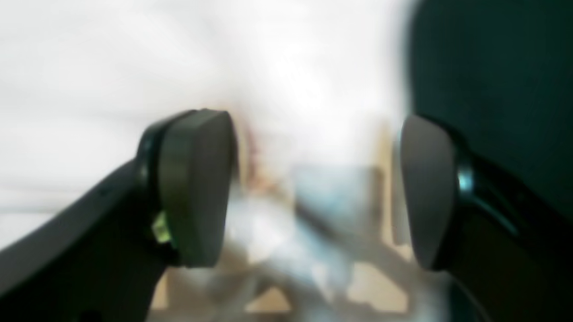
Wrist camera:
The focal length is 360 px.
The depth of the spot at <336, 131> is 138 mm.
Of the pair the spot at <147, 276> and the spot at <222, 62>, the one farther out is the spot at <222, 62>.
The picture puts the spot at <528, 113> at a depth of 140 mm.
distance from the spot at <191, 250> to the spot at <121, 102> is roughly 72 mm
